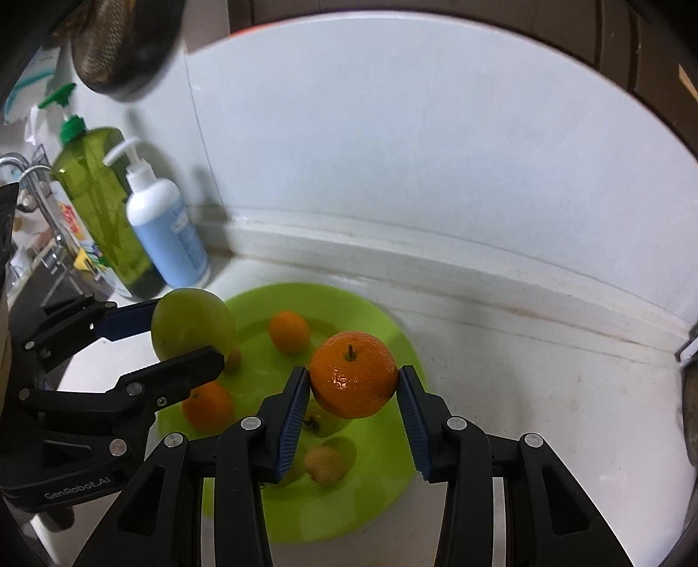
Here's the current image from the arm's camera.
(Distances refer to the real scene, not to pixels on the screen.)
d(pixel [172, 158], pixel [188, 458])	31.6 centimetres
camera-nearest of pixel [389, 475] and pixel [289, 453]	pixel [289, 453]
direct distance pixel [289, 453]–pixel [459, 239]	21.8 centimetres
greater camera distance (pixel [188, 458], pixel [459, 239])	pixel [459, 239]
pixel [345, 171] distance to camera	20.8 centimetres
